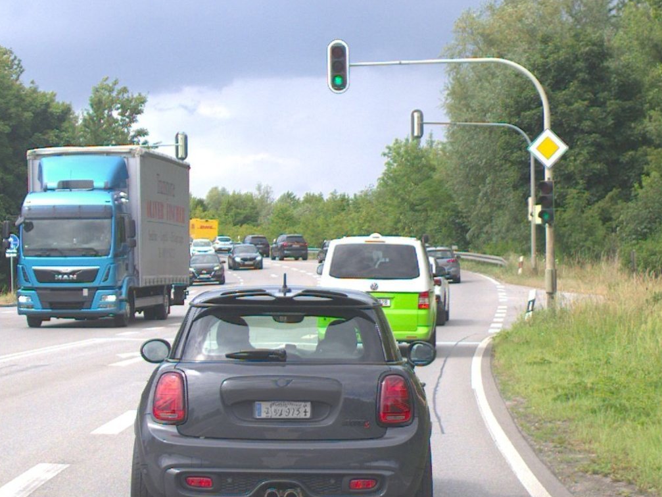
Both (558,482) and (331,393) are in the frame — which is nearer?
(331,393)

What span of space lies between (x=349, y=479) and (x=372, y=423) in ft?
1.07

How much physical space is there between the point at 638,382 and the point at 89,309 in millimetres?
24563

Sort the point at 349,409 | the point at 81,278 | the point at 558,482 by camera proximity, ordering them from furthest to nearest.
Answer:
the point at 81,278, the point at 558,482, the point at 349,409

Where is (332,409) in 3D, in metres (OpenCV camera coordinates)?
(0.01, 0.87, 12.20)

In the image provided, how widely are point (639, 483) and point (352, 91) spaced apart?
98.8 feet

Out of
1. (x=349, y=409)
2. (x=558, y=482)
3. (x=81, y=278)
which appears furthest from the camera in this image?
(x=81, y=278)

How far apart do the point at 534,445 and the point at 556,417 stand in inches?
135

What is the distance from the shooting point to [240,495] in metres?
12.1

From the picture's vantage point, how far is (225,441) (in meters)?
12.2

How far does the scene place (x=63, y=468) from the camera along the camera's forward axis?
16.8m

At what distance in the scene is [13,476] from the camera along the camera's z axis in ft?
53.0

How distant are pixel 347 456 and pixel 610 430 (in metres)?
8.54

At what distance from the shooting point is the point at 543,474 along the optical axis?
16895 millimetres

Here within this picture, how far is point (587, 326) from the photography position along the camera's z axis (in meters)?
38.7

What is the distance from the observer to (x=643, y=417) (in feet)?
67.9

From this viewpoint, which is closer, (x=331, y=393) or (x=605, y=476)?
(x=331, y=393)

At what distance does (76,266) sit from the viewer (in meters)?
49.3

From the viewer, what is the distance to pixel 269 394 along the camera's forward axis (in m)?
12.2

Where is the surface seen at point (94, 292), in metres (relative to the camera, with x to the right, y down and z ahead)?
(-5.21, 0.96, 49.58)

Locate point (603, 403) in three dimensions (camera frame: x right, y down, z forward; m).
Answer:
(2.82, 1.59, 23.41)

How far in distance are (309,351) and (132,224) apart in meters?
36.4

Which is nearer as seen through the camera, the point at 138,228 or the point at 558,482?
the point at 558,482
